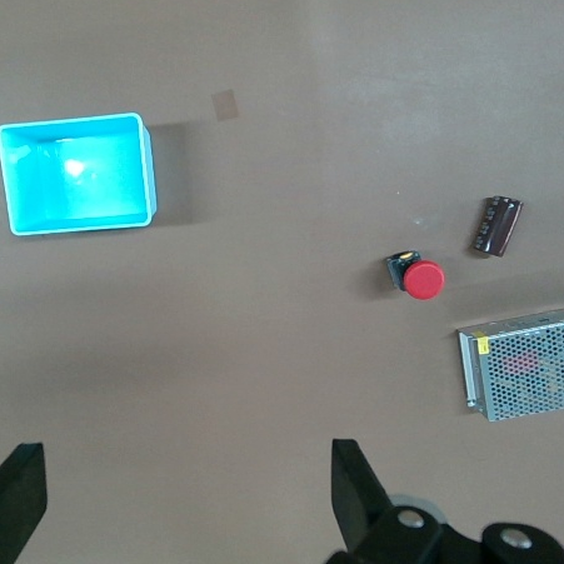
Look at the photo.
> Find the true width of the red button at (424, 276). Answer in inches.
Around 1.5 inches, I'd say.
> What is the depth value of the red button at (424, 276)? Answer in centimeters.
46.9 centimeters, roughly.
